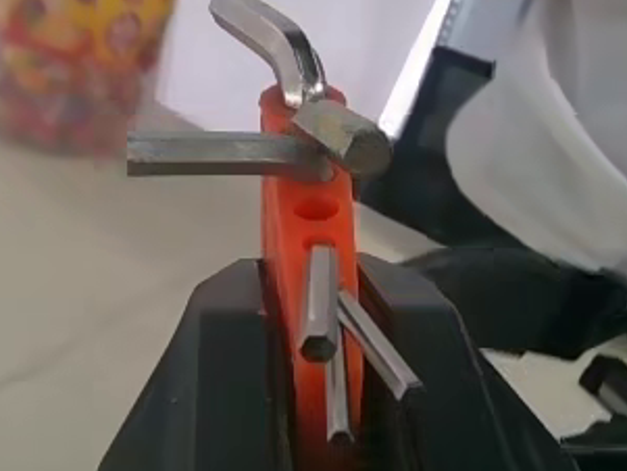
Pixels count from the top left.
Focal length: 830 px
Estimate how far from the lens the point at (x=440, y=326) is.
3.1 inches

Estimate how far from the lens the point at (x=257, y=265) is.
3.7 inches

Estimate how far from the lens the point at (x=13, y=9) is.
22.5 inches

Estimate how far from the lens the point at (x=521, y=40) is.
28.6 inches

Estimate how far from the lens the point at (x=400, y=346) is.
2.9 inches

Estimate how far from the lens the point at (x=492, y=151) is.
29.6 inches

